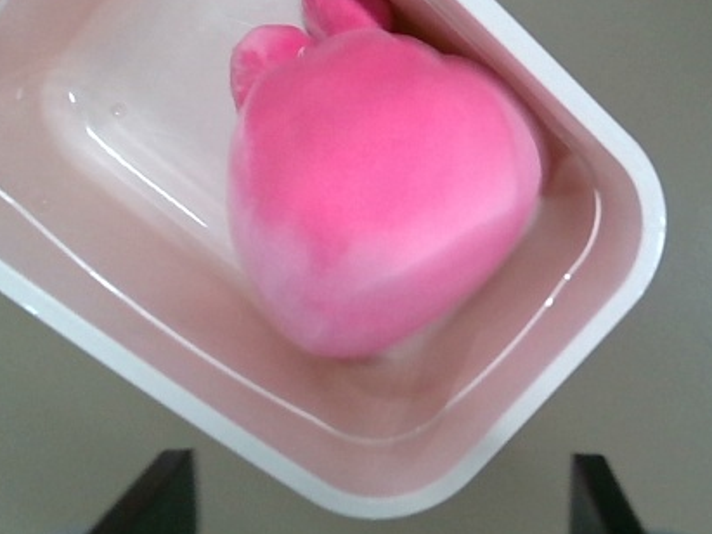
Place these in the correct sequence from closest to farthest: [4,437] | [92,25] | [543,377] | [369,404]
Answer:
[543,377] < [92,25] < [369,404] < [4,437]

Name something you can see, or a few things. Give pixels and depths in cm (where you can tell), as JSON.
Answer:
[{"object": "toy", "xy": [378, 182]}, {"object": "box", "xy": [605, 155], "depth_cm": 31.0}]

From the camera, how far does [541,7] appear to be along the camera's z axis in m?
0.41

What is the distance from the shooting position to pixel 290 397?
0.39m

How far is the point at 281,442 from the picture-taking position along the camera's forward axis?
351 millimetres

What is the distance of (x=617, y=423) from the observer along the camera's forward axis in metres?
0.50

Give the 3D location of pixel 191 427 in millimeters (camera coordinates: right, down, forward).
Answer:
(-112, 110, 486)

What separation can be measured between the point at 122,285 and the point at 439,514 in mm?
294

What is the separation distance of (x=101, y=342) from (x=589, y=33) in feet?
1.12

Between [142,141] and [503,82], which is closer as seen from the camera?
[503,82]

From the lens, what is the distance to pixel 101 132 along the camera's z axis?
1.406ft

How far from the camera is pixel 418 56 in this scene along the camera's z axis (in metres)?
0.34

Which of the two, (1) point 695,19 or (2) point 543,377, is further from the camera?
(1) point 695,19

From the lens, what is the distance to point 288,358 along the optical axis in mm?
432

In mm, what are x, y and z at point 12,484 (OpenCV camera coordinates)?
(-231, 147, 493)

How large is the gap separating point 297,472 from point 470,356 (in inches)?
4.90

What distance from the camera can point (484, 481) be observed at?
508 millimetres

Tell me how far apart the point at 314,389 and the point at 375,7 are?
230 mm
